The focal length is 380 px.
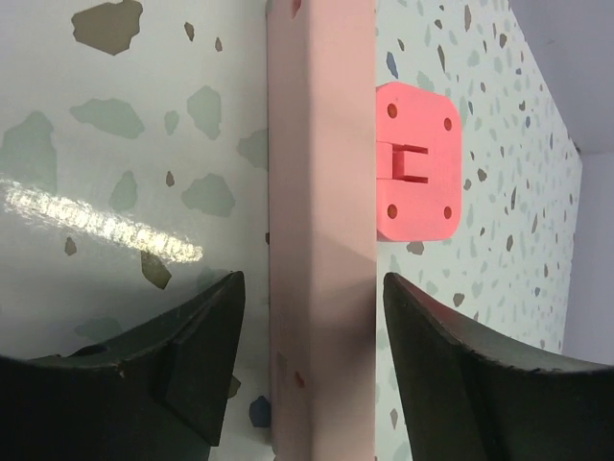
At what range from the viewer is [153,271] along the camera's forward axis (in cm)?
13.0

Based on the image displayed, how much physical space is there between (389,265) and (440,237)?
0.206ft

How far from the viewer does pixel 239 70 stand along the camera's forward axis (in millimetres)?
151

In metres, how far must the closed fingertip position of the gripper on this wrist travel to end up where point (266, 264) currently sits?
0.03

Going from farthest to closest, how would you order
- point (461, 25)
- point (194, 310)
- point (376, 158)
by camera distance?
1. point (461, 25)
2. point (376, 158)
3. point (194, 310)

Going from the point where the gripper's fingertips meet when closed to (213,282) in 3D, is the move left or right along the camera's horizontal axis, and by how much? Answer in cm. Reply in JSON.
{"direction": "left", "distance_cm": 3.8}

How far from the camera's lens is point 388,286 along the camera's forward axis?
0.454ft

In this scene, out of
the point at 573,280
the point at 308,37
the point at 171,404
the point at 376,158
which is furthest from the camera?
the point at 573,280

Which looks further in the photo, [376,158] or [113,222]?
[376,158]

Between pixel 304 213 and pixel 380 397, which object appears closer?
pixel 304 213

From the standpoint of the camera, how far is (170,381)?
0.258ft

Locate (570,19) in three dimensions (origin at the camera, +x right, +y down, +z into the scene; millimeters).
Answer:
(262, -222, 382)

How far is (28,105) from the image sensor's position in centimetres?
10.4

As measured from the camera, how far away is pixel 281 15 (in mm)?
143

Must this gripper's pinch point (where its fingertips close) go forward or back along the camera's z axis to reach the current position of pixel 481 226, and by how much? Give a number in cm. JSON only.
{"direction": "forward", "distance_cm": 16.9}

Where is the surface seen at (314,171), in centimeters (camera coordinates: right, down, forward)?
(0.0, -2.1, 12.4)

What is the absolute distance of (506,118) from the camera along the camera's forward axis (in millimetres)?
352

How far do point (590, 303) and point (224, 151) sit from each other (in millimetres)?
601

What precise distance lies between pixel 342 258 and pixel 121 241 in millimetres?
73

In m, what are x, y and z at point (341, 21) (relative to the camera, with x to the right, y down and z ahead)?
(0.009, -0.073, 0.128)

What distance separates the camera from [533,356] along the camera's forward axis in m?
0.07

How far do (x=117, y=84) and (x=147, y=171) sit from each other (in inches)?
1.13

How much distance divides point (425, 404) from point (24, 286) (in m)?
0.11

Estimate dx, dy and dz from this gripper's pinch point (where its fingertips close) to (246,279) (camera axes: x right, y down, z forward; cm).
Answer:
(-2.7, 0.0, 0.7)

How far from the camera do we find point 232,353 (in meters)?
0.13

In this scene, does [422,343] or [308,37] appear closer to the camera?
[422,343]

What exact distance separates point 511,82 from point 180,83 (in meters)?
0.34
